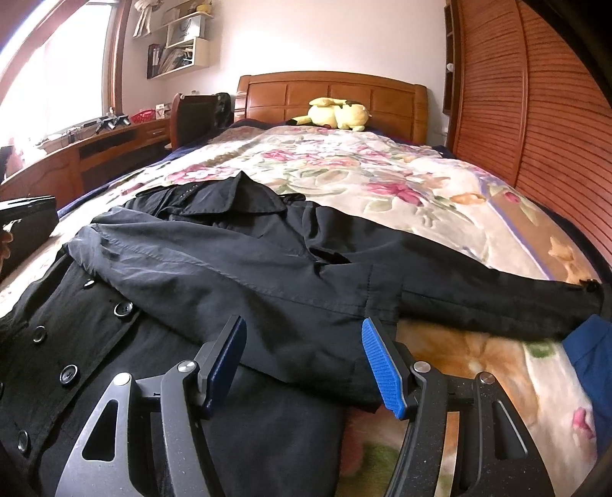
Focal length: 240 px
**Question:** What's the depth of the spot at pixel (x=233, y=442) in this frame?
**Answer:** 93mm

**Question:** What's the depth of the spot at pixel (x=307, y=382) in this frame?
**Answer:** 121mm

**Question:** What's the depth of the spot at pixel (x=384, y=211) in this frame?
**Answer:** 362mm

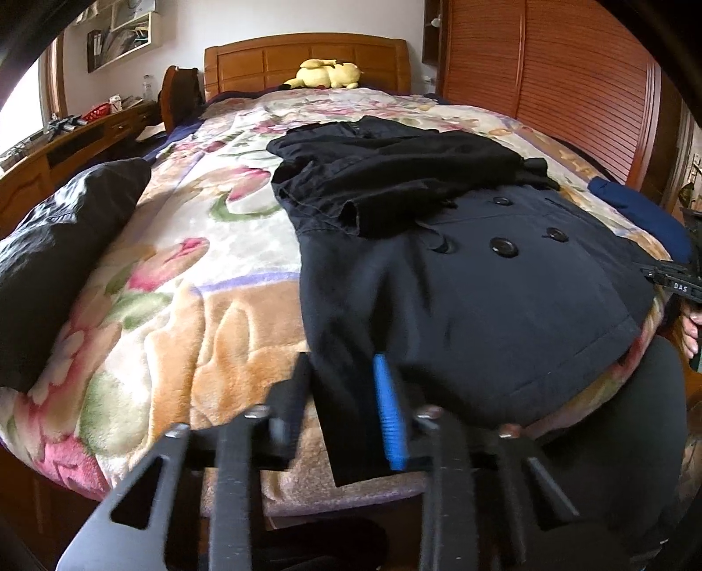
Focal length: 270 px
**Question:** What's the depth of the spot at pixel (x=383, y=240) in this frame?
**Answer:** 189mm

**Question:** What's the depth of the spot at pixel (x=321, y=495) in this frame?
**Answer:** 94mm

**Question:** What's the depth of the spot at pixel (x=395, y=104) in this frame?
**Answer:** 1092mm

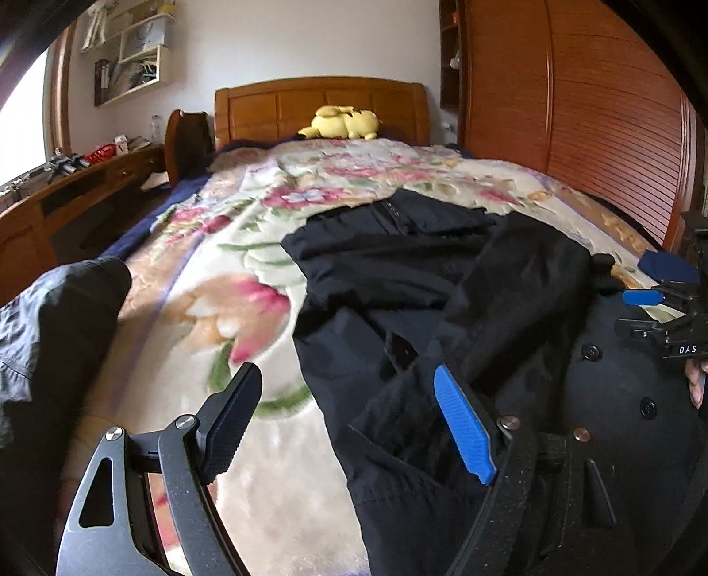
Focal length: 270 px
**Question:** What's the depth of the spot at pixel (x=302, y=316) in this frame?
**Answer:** 231mm

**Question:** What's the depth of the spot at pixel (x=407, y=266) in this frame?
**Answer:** 281mm

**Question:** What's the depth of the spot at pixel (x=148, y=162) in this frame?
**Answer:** 1139mm

